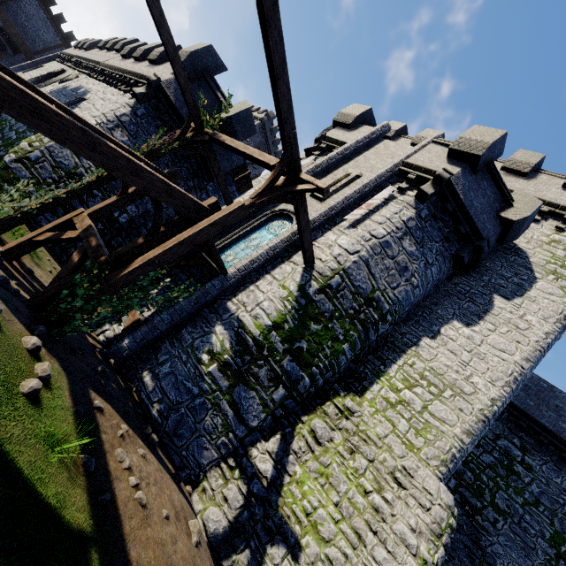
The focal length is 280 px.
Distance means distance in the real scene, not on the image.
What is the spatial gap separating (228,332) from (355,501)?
233 inches

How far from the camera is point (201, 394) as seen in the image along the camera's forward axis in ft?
27.5

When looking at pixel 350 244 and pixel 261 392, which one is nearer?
pixel 261 392

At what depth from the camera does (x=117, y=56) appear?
2142 centimetres

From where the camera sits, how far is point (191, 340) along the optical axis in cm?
909

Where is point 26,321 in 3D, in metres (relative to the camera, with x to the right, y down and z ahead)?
(-4.57, 0.68, 5.04)

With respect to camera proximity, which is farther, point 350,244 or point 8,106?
point 350,244

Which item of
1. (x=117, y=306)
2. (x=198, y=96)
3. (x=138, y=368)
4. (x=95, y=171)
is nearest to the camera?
(x=117, y=306)

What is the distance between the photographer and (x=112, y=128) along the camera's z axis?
13.4m

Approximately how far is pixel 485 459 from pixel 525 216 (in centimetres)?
1257

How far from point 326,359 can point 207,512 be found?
5430mm

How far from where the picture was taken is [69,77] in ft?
70.1

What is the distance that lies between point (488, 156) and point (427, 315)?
699 centimetres

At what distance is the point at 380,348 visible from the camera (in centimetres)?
1130

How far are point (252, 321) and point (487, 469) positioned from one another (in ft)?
50.5

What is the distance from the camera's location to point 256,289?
9961 millimetres

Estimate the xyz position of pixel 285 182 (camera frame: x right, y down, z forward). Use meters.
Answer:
(0.06, -2.64, 7.44)

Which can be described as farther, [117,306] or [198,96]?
[198,96]

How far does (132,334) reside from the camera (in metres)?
8.90

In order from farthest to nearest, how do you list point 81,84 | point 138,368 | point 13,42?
point 13,42 → point 81,84 → point 138,368

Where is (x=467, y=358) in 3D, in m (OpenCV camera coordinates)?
(6.82, 2.80, 10.46)

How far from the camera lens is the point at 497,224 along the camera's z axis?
473 inches

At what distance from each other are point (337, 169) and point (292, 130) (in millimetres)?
7916
